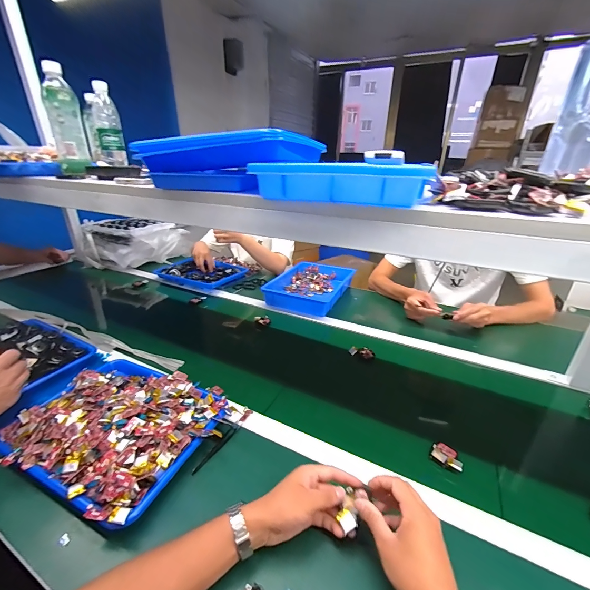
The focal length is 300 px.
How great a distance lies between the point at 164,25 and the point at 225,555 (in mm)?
2638

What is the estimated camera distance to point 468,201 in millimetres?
324

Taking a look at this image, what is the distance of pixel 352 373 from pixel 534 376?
68.5 cm

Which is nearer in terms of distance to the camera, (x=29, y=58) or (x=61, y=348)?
(x=61, y=348)

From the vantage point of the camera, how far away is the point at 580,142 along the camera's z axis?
0.432 m

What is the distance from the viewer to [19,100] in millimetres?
1014

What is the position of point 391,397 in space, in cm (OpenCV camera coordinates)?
(38.7, 41.2, 119.0)

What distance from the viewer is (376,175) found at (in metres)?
0.325

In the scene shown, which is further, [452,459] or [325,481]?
[452,459]

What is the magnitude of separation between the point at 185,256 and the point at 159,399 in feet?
3.414

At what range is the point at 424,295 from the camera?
0.931 metres

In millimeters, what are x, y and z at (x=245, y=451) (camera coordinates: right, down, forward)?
(-90, 285, 542)

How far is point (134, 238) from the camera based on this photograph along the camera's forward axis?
1.211 metres

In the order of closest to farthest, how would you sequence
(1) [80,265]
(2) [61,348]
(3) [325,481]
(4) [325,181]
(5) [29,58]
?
1. (4) [325,181]
2. (3) [325,481]
3. (2) [61,348]
4. (5) [29,58]
5. (1) [80,265]

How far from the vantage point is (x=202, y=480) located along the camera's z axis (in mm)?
482

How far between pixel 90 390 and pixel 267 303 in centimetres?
54.1

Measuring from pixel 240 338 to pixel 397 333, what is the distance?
79.0 centimetres

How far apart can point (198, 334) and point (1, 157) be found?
119.6cm

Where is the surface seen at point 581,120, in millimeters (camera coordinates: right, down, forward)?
(409, -250, 425)

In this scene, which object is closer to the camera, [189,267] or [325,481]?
[325,481]

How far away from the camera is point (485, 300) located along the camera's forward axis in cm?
106.8

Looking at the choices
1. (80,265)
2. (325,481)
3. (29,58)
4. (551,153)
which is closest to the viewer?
(325,481)

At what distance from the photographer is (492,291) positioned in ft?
3.451
